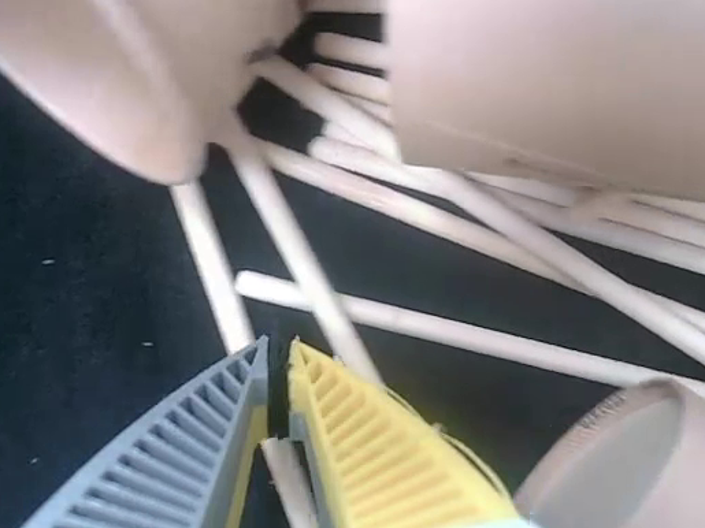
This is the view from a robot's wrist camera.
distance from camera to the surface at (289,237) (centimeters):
14
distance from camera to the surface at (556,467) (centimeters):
13
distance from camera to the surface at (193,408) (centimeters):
11
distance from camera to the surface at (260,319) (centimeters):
14
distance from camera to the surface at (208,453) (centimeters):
10
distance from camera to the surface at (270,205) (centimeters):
14
